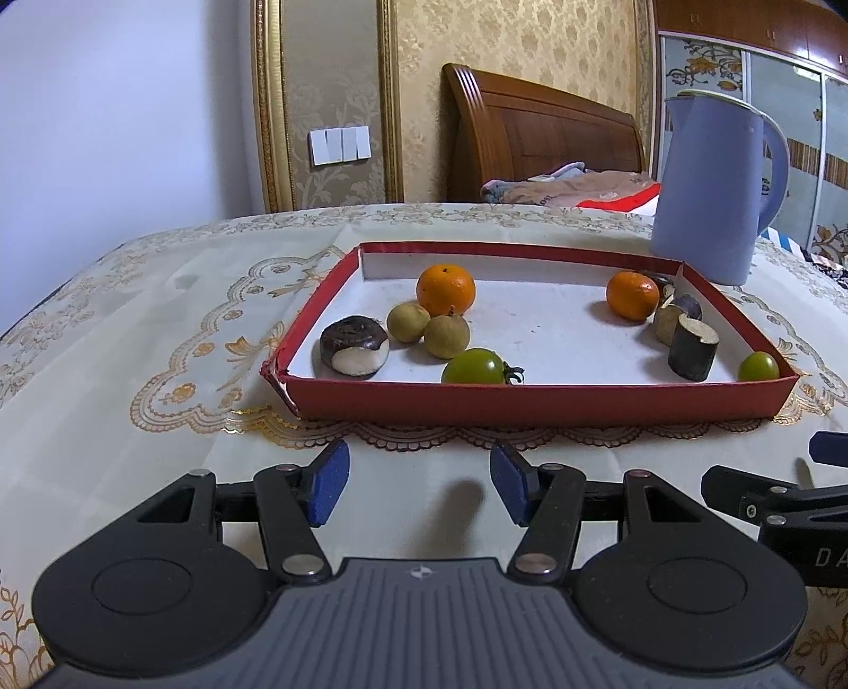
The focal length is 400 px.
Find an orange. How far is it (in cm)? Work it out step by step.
Position in the image: (445, 285)
Endpoints: (416, 292), (475, 286)
Apparent size = sqrt((475 - 416)**2 + (292 - 286)**2) = 59 px
True size ~ 4.3 cm
Depth = focal length * true size / apparent size = 400 * 4.3 / 59 = 29.2 cm
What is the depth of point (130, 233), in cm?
68.0
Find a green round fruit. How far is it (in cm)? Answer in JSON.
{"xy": [761, 367], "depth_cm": 18.7}
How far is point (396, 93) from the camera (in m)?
0.906
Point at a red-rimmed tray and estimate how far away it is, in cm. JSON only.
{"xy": [596, 369], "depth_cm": 23.5}
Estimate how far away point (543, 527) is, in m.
0.072
